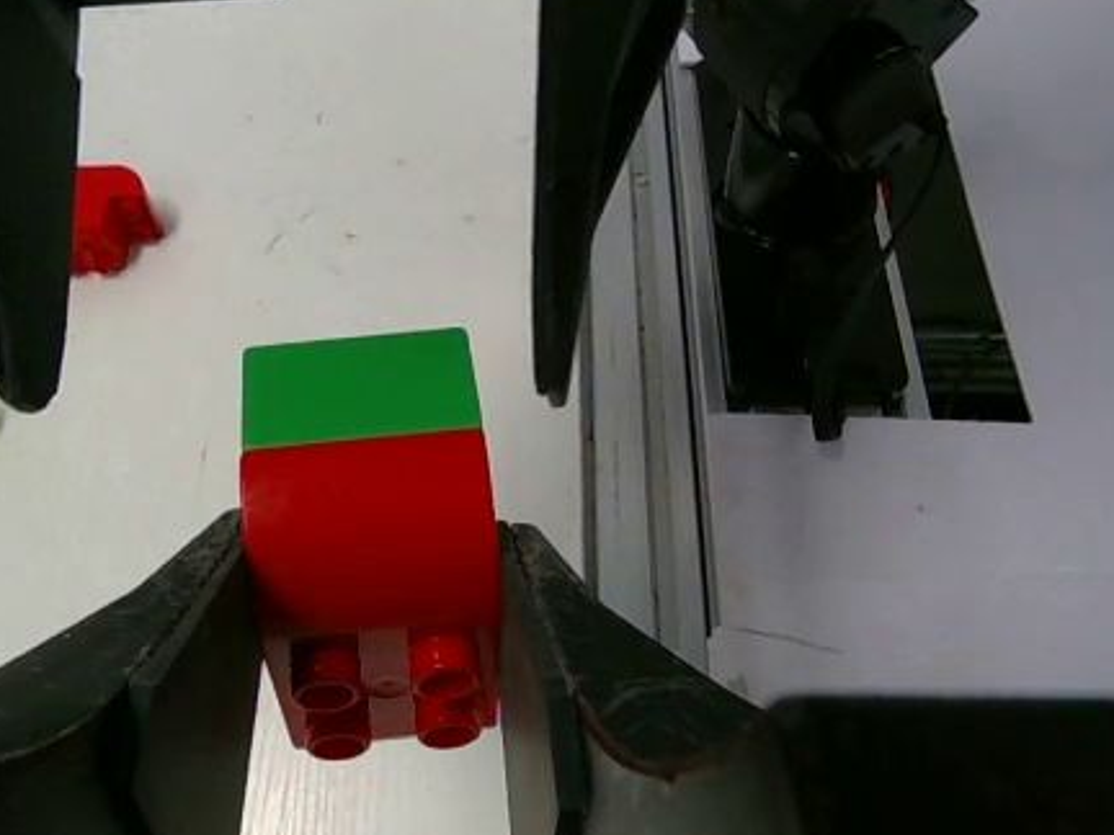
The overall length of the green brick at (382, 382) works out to 31 millimetres.
